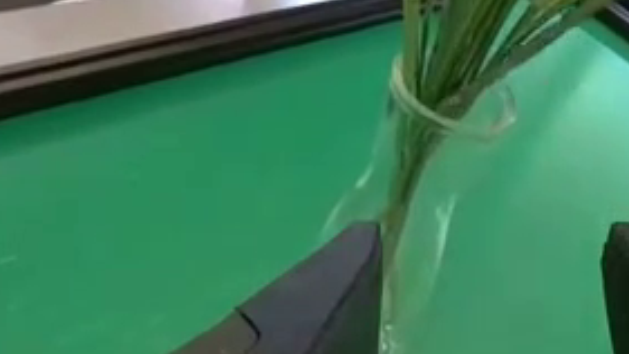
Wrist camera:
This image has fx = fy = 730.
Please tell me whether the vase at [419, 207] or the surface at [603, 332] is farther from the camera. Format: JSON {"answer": "surface at [603, 332]"}
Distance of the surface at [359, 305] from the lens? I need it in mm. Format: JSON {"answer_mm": 89}
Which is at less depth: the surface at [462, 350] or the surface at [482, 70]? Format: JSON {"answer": "surface at [482, 70]"}
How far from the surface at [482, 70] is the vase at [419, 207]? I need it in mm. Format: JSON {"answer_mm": 60}
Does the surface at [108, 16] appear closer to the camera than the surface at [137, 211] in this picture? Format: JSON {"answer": false}
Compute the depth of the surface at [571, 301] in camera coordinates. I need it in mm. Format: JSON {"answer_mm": 411}
